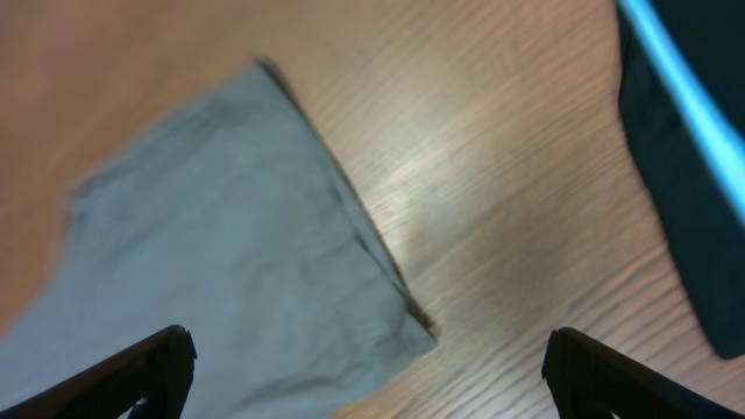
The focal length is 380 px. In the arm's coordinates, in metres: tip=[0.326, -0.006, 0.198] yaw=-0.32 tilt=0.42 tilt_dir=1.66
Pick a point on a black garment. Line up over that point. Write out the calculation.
Black garment: at (704, 232)
Where the gripper would land: (417, 238)
Gap right in the image ≈ 0.200 m
Gap up in the image ≈ 0.011 m
Image right, in the arm's axes = (cos(yaw), sin(yaw)) = (cos(-0.32), sin(-0.32)) = (0.949, -0.315)
Image up, in the arm's axes = (-sin(yaw), cos(yaw)) = (0.315, 0.949)
Move = gap right × image right + gap up × image up = 0.200 × (0.949, -0.315) + 0.011 × (0.315, 0.949) = (0.193, -0.053) m
Target = tip + move = (0.326, -0.006) + (0.193, -0.053) = (0.519, -0.059) m
Length of the move = √(0.193² + (-0.053)²) = 0.200 m
Lined up before the move (within 0.02 m)? 0.200 ≥ 0.02, so no
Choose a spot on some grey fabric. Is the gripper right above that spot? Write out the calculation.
Grey fabric: at (224, 244)
Where the gripper would land: (417, 238)
Gap right in the image ≈ -0.178 m
Gap up in the image ≈ -0.012 m
Image right, in the arm's axes = (cos(yaw), sin(yaw)) = (cos(-0.32), sin(-0.32)) = (0.949, -0.315)
Image up, in the arm's axes = (-sin(yaw), cos(yaw)) = (0.315, 0.949)
Move = gap right × image right + gap up × image up = -0.178 × (0.949, -0.315) + (-0.012) × (0.315, 0.949) = (-0.173, 0.045) m
Target = tip + move = (0.326, -0.006) + (-0.173, 0.045) = (0.153, 0.039) m
Length of the move = √((-0.173)² + 0.045²) = 0.179 m
Lined up (within 0.02 m)? 0.179 ≥ 0.02, so no
